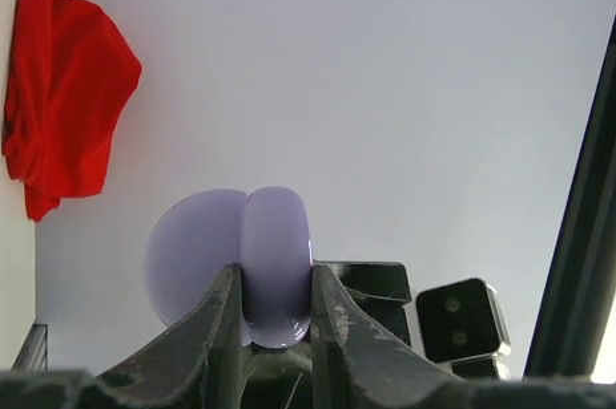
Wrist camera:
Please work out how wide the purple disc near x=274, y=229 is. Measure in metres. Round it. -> 0.02m.
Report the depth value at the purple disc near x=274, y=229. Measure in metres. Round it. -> 0.14m.
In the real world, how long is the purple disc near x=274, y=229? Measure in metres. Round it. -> 0.05m.
